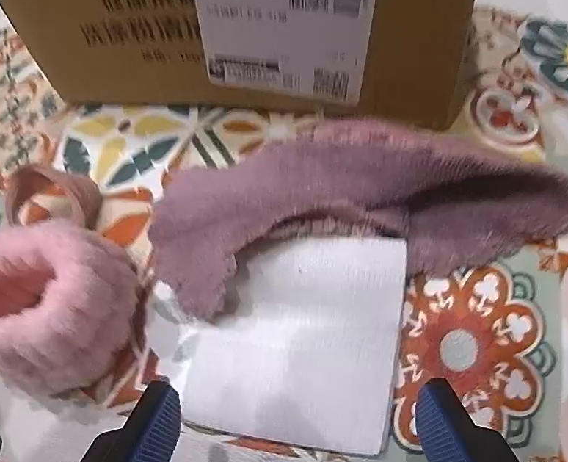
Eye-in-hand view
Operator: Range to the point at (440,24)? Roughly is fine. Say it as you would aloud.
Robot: Fifteen centimetres
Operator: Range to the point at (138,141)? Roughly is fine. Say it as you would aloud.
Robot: Twenty-three centimetres
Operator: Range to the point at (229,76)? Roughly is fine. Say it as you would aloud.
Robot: Twenty-one centimetres
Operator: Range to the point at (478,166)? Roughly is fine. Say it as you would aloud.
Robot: Fifteen centimetres
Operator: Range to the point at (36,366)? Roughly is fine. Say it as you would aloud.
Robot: Thirteen centimetres
